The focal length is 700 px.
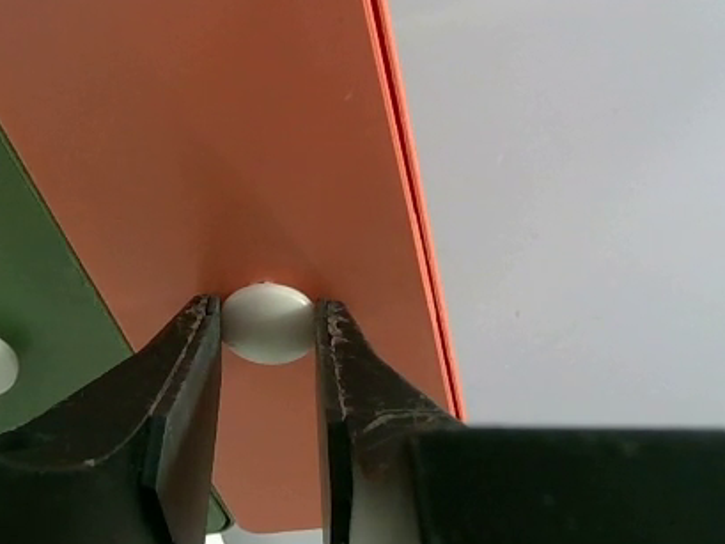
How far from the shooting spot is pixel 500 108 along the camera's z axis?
52.4cm

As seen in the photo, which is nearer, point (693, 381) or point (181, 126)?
point (181, 126)

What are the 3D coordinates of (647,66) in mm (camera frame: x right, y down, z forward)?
(204, -148, 512)

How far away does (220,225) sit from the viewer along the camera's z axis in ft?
0.448

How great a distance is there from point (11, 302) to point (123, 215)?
4.6 centimetres

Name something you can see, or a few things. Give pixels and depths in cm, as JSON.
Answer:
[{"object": "coral top drawer", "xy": [181, 71], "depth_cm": 11.5}]

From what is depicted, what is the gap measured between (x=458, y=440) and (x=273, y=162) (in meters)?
0.097

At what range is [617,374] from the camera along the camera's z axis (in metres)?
0.610

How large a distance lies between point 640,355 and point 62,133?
1.855 ft

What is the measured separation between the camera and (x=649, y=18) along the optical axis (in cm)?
49.9

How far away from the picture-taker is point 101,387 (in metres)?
0.092

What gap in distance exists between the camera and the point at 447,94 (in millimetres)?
520

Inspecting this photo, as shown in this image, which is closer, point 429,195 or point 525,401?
point 429,195

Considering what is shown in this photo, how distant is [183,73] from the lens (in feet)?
0.379

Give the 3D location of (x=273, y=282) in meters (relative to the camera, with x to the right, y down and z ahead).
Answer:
(-0.019, 0.002, 0.147)

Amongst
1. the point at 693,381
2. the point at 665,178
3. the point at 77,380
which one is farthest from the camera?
the point at 693,381

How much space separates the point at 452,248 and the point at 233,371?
421 millimetres

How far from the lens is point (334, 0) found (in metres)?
0.110
